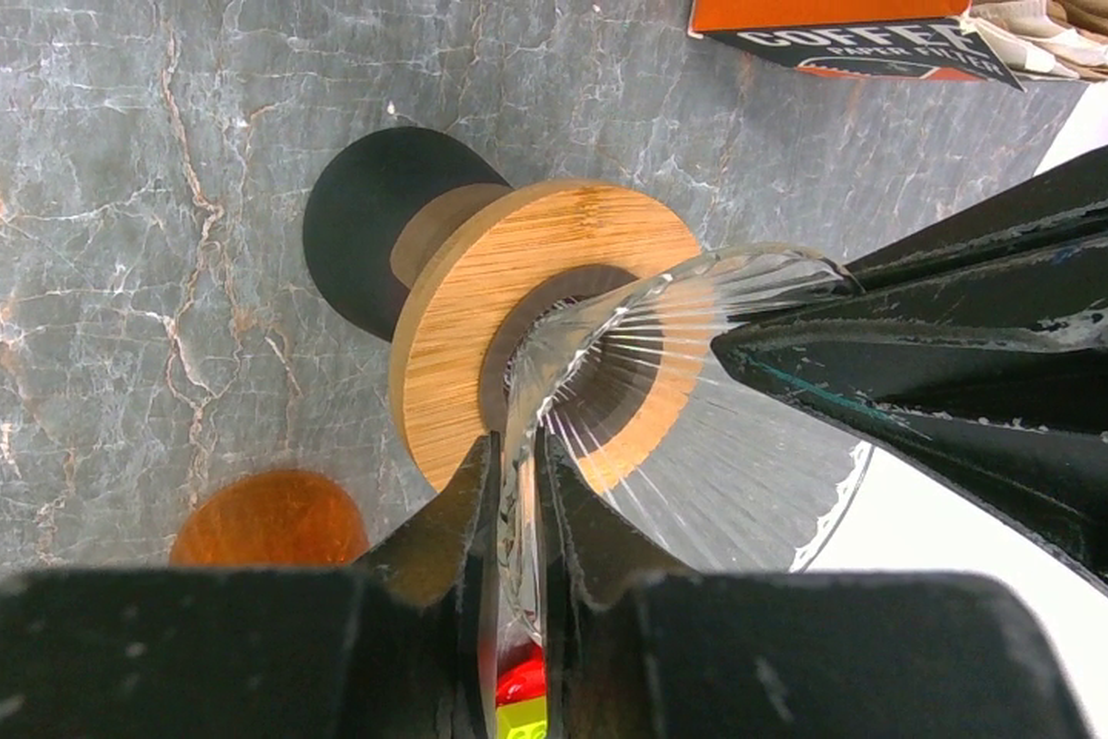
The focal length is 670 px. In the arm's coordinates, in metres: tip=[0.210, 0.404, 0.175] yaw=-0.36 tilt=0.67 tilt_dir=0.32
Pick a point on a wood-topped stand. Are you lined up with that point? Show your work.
Wood-topped stand: pixel (450, 254)
Spot straight below the gripper: (467, 397)
Offset right in the image ~ 0.000 m
Offset up in the image ~ 0.036 m
Image right, in the arm's axes = (cos(yaw), sin(yaw)) = (cos(-0.36), sin(-0.36)) = (0.936, -0.352)
Image up, in the arm's axes = (-sin(yaw), cos(yaw)) = (0.352, 0.936)
Move = offset right * image right + offset up * image up = 0.000 * (0.936, -0.352) + 0.036 * (0.352, 0.936) = (0.013, 0.034) m
New position = tip + move = (0.210, 0.404) + (0.013, 0.034) = (0.223, 0.438) m
Distance to move = sqrt(0.013**2 + 0.034**2) = 0.036 m
Lined up (within 0.02 m)? 0.036 >= 0.02, so no
